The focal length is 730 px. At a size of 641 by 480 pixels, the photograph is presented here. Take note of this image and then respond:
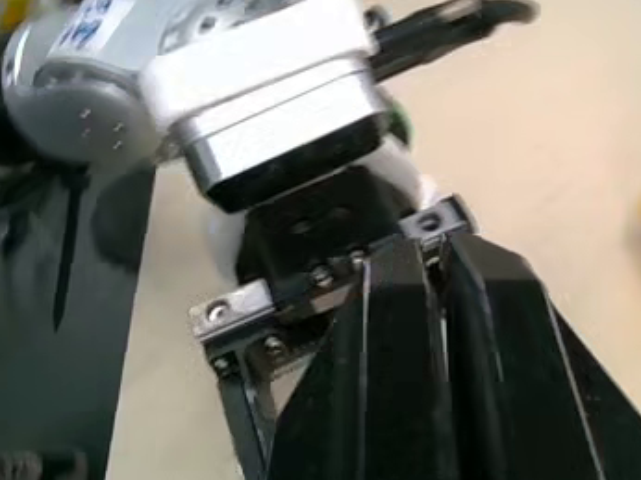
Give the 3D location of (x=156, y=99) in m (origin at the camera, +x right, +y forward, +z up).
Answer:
(-0.034, 0.153, 0.029)

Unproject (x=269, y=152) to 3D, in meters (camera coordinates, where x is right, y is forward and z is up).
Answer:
(-0.010, 0.153, 0.018)

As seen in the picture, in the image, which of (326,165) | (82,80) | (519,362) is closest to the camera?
(519,362)

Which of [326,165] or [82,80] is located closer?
[326,165]

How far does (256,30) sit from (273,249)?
0.048 m

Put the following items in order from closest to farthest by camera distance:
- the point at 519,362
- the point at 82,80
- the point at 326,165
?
the point at 519,362
the point at 326,165
the point at 82,80

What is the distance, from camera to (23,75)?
10.45 inches

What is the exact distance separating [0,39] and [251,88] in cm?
17.5

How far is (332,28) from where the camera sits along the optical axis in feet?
0.513

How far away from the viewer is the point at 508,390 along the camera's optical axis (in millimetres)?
64

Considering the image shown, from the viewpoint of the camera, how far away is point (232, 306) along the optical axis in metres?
0.164

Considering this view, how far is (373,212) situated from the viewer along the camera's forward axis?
16.6 cm

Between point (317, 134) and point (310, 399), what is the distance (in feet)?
0.306

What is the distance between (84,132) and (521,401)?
0.236 m

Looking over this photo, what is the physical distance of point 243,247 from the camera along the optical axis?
7.05 inches

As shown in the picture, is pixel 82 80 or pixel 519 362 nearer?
pixel 519 362

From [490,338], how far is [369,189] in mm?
103

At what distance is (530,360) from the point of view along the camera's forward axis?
6.7 centimetres

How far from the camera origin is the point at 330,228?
16.5 centimetres

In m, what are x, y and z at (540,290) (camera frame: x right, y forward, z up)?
(0.023, 0.076, -0.005)

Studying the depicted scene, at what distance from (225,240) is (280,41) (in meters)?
0.059

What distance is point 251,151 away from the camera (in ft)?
0.503
